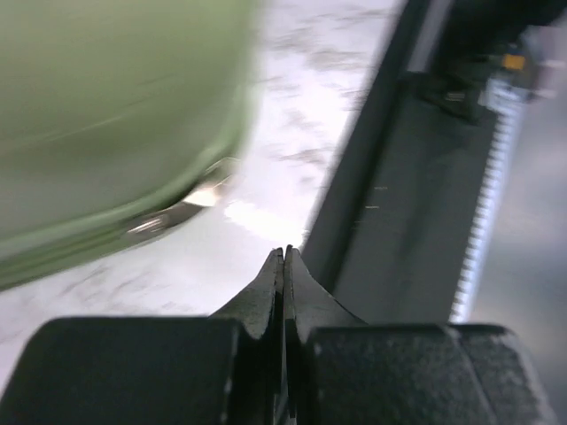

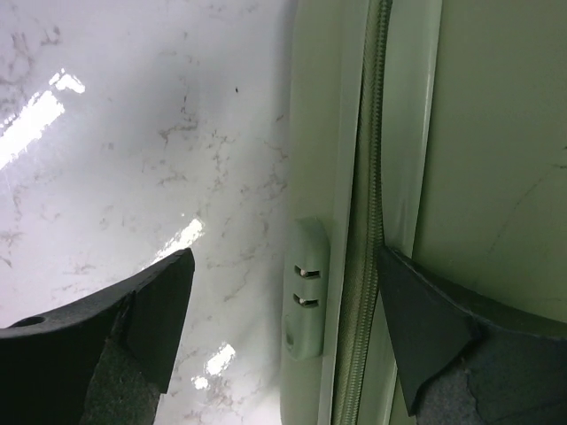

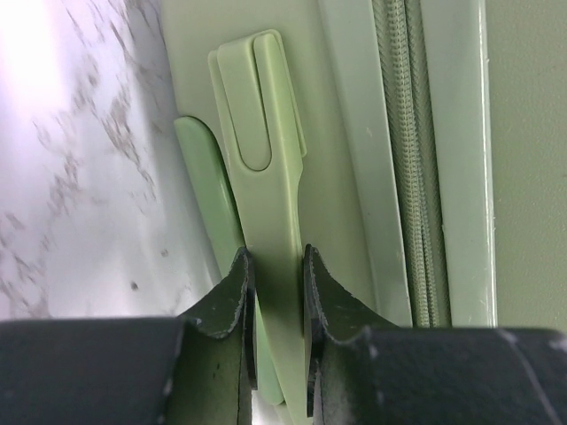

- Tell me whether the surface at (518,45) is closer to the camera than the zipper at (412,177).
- Yes
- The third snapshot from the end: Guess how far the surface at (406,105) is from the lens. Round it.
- 34 cm
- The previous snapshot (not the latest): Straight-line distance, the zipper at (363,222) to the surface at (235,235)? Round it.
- 12 cm
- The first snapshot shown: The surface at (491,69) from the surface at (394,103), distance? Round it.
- 12 cm
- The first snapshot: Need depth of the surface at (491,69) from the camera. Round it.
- 36 cm
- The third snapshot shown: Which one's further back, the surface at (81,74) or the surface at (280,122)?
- The surface at (81,74)
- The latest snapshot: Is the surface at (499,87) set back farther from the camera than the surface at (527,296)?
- No
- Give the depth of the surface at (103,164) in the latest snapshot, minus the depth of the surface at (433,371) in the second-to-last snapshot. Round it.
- 6 cm
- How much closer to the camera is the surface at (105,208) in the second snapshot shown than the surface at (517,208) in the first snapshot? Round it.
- 15 cm
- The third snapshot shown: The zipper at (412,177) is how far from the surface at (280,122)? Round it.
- 5 cm
